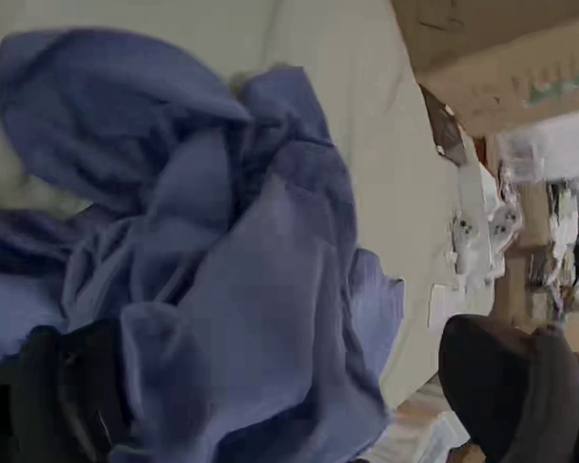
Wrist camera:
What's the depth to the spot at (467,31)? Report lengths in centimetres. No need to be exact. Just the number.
45

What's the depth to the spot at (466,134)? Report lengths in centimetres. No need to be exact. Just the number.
82

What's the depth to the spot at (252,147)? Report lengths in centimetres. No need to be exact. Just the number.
20

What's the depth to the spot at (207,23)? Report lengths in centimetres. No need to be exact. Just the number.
20

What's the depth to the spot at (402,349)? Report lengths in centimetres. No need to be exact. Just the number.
39

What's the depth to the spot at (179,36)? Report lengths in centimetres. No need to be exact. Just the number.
19

